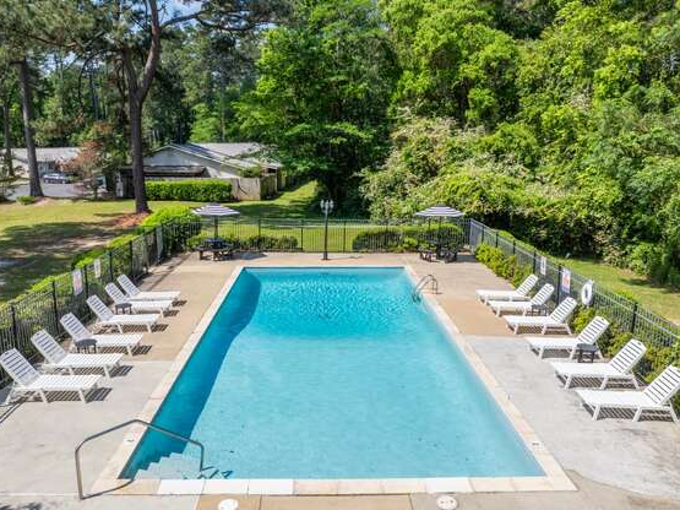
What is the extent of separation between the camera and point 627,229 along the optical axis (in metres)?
23.3

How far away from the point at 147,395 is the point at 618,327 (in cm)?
996

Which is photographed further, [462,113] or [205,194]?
[205,194]

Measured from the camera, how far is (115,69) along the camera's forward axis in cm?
3506

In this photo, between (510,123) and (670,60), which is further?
(510,123)

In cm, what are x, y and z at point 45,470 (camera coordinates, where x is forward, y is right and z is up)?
(754, -418, -305)

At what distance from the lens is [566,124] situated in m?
26.9

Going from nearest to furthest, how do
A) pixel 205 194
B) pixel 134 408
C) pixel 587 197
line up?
1. pixel 134 408
2. pixel 587 197
3. pixel 205 194

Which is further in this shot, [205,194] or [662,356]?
[205,194]

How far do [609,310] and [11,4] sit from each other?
28.1 meters

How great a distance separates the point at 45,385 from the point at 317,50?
27.4 m

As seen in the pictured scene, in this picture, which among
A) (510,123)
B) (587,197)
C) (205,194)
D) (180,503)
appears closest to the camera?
(180,503)

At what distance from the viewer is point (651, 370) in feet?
35.0

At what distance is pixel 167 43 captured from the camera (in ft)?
113

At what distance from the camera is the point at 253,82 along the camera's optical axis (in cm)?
6468

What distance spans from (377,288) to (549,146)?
1513 cm

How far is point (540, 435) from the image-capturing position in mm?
8816

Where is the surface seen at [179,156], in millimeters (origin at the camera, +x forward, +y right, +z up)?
(45560, -13695, 8412)

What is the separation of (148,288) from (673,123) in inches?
774

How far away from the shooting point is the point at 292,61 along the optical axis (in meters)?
32.9

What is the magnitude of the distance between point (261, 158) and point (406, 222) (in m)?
13.7

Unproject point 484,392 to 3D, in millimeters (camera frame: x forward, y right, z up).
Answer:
(10602, 2822, -2694)

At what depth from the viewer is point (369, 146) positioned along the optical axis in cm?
3340
